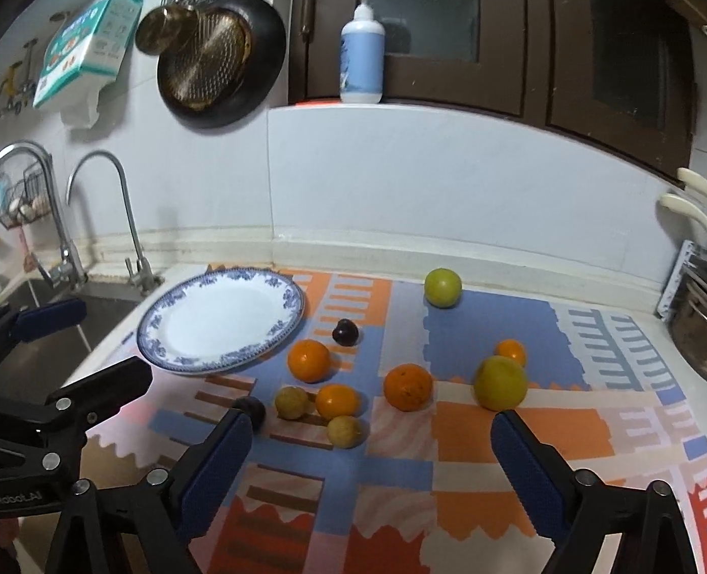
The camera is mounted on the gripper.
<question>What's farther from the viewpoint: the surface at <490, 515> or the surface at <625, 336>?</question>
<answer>The surface at <625, 336>.</answer>
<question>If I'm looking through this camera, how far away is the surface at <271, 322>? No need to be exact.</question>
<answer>~35 cm.</answer>
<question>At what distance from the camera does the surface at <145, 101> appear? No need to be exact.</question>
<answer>~39 cm.</answer>
